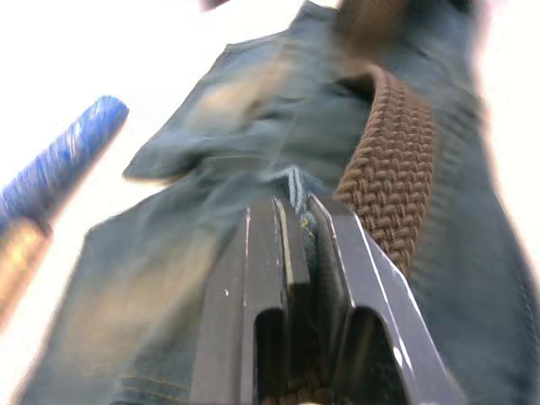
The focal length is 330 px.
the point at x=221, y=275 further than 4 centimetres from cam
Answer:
Yes
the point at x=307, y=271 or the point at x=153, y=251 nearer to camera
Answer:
point at x=307, y=271
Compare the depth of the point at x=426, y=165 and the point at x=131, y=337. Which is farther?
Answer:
point at x=131, y=337
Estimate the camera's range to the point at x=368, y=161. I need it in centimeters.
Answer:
11.1
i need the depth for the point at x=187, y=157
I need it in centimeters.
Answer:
34.7
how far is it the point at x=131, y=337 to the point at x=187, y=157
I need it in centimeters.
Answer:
18.1
